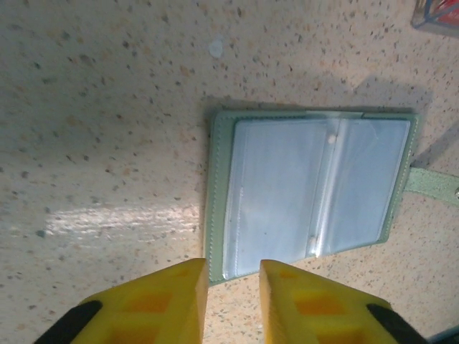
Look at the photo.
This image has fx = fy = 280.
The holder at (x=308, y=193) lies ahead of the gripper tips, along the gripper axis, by 3.4 in.
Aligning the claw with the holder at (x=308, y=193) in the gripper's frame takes 1.9 in right and 0.8 in down.
